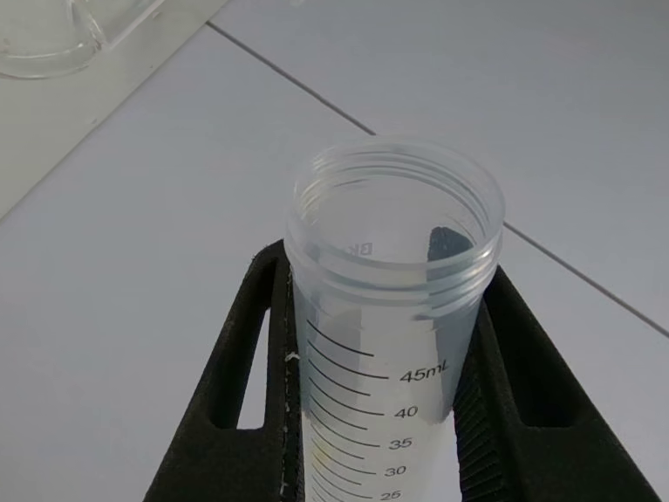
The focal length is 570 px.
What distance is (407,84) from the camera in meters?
0.446

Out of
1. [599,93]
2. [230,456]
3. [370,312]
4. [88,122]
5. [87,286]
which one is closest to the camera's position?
[230,456]

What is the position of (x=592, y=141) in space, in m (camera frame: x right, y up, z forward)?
(0.214, 0.090, 0.480)

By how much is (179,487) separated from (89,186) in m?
0.277

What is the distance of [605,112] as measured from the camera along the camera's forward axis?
0.499 metres

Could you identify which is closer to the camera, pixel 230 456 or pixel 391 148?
pixel 230 456

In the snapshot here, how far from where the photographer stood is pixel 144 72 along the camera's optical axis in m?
0.371

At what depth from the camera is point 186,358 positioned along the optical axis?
310mm

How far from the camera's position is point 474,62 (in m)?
0.478

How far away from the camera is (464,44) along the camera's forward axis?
48.3 cm

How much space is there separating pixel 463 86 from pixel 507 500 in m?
0.407

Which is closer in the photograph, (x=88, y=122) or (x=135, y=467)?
(x=135, y=467)

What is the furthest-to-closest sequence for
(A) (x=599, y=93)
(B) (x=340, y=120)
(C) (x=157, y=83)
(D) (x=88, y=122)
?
1. (A) (x=599, y=93)
2. (B) (x=340, y=120)
3. (C) (x=157, y=83)
4. (D) (x=88, y=122)

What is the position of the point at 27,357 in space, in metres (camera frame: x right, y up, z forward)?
(-0.159, -0.055, 0.288)

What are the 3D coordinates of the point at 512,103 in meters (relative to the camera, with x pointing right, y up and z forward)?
(0.145, 0.120, 0.471)

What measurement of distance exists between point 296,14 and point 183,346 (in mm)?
272

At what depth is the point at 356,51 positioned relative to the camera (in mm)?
443

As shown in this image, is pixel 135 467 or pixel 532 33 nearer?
pixel 135 467

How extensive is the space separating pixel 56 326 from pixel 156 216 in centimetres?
8.4

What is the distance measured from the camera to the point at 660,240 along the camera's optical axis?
45.4 cm

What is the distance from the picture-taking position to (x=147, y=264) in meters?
0.326

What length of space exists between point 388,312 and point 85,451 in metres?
0.220

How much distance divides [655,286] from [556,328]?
3.99 inches
